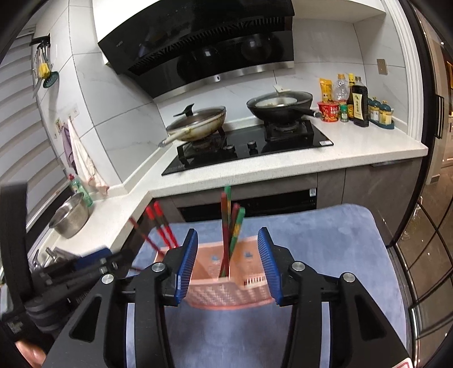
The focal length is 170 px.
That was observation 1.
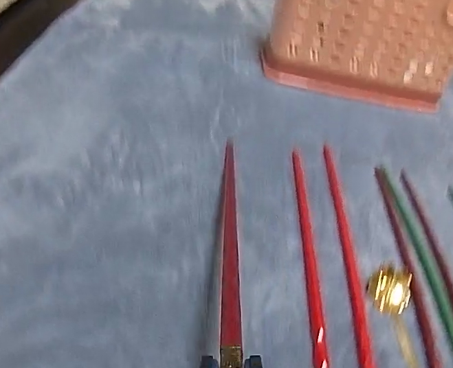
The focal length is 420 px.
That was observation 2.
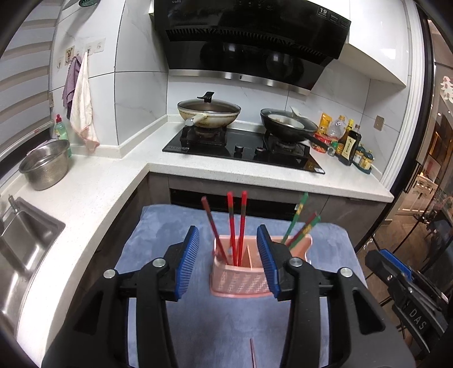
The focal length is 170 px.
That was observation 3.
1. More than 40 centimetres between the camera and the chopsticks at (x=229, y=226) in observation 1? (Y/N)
N
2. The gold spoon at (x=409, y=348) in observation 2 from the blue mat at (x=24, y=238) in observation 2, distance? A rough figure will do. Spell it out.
twenty-three centimetres
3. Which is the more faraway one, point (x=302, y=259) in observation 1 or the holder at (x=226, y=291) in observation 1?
point (x=302, y=259) in observation 1
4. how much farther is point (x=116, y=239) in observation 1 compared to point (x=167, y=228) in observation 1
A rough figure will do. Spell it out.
twenty-two centimetres
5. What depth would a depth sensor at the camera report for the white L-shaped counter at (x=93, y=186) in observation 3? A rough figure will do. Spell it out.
forty-six centimetres
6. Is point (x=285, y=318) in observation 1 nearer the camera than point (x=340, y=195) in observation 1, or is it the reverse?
point (x=285, y=318) in observation 1
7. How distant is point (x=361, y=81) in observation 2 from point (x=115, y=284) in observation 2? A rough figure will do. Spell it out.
twenty-eight centimetres
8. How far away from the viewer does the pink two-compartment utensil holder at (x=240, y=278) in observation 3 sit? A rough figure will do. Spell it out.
twenty-six centimetres
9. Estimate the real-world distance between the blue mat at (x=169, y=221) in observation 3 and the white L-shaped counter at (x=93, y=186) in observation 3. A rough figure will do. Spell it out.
thirty centimetres
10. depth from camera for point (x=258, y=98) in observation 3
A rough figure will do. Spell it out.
one hundred one centimetres
